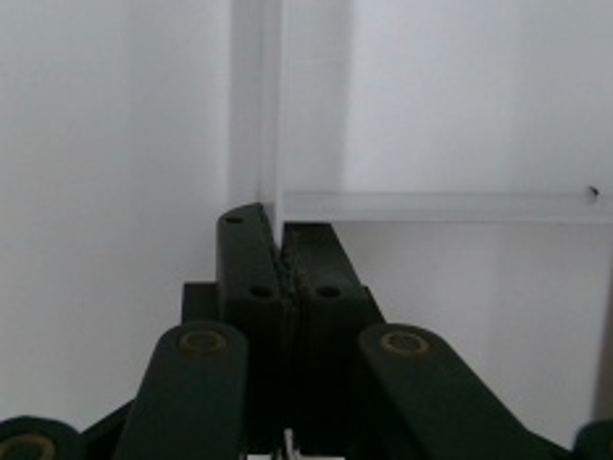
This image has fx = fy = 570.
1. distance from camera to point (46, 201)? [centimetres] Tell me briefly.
The z-distance from the camera to point (46, 201) is 15.9 cm.
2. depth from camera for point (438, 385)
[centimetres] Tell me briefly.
Along the camera's viewing axis, point (438, 385) is 6.9 cm out.
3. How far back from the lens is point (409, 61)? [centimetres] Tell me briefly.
Point (409, 61) has a depth from the camera of 15.7 cm.
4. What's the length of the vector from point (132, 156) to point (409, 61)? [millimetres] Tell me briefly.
The 3D distance between point (132, 156) and point (409, 61) comes to 80 mm.
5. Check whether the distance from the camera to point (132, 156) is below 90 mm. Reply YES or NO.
NO
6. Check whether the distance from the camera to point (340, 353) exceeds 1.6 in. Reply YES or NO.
YES
